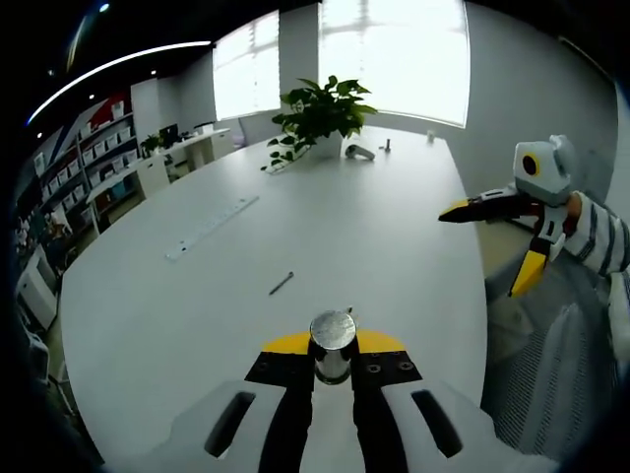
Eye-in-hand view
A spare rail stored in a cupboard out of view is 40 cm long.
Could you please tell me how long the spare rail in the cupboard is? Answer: 40 cm
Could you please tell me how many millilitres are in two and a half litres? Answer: There are 2,500 millilitres in two and a half litres.
I need to know if the bare metal pin at column 334, row 334 is closer than 0.1 m to the camera. True or false? Answer: true
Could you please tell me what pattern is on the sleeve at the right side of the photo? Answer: Dark and light stripes
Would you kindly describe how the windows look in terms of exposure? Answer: Very bright and overexposed
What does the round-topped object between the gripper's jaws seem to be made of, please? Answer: Shiny metal
